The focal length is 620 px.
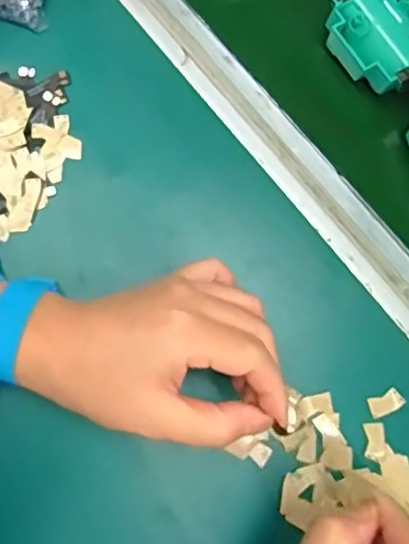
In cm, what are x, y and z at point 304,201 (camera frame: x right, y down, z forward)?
(6.4, -4.7, 41.1)

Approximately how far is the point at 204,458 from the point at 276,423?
73 millimetres

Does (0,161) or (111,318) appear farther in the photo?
(0,161)

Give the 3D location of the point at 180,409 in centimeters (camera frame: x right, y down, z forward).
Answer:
(-1.3, 6.4, 32.2)

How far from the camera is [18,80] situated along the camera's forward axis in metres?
0.40

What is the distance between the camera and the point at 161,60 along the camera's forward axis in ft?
1.37

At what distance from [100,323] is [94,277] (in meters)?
0.07

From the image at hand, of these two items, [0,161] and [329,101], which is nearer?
[0,161]

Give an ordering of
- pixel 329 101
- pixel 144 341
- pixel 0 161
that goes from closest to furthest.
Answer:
pixel 144 341 → pixel 0 161 → pixel 329 101

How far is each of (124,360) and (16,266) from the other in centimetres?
11.8

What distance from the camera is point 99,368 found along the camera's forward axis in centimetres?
31.8

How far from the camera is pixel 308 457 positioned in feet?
1.31

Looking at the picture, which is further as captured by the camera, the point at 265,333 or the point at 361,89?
the point at 361,89

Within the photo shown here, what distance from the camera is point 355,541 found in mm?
332

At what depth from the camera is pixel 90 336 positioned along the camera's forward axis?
1.052 feet

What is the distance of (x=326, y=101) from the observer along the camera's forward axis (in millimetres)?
428

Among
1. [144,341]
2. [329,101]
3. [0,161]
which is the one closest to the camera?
[144,341]

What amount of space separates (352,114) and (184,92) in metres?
0.12

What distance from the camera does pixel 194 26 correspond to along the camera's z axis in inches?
16.69

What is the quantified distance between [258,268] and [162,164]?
0.09 metres

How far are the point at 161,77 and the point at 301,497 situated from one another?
27.1 centimetres

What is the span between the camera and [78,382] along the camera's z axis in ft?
1.05

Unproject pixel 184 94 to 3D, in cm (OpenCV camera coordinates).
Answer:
(-1.3, -12.2, 41.4)
